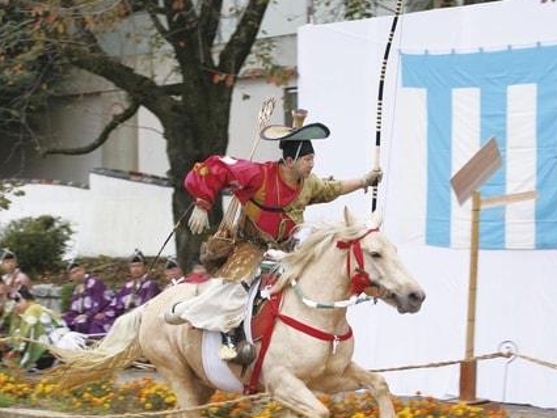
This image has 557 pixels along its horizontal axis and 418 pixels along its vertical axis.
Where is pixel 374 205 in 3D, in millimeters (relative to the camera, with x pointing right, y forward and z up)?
(721, 9295, 29)

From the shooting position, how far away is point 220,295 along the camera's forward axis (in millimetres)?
8538

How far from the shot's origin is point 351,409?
33.5 feet

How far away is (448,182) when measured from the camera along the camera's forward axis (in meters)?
11.7

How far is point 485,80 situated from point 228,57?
6109 millimetres

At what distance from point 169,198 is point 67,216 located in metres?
2.03

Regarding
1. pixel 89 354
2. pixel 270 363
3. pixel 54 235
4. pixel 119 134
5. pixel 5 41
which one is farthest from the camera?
pixel 119 134

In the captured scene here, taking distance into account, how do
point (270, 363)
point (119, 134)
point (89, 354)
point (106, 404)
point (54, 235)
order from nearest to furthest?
point (270, 363)
point (89, 354)
point (106, 404)
point (54, 235)
point (119, 134)

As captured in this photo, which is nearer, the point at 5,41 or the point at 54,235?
the point at 5,41

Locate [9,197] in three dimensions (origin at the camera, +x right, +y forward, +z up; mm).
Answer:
(-4643, 21105, 205)

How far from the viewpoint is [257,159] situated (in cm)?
2058

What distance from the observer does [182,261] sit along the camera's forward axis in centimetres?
1689

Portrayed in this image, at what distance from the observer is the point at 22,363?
14625 mm

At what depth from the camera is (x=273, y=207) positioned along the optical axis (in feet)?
28.1

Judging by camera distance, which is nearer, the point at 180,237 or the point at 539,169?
the point at 539,169

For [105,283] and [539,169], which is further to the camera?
[105,283]

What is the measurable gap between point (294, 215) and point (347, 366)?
116 cm

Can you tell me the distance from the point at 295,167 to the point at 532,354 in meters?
3.84

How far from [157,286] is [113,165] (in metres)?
8.69

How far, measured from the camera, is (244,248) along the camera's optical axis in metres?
8.75

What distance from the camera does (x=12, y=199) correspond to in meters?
21.2

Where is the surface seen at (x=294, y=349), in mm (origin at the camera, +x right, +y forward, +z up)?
(104, 8095, -925)

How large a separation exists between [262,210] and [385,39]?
4181 millimetres
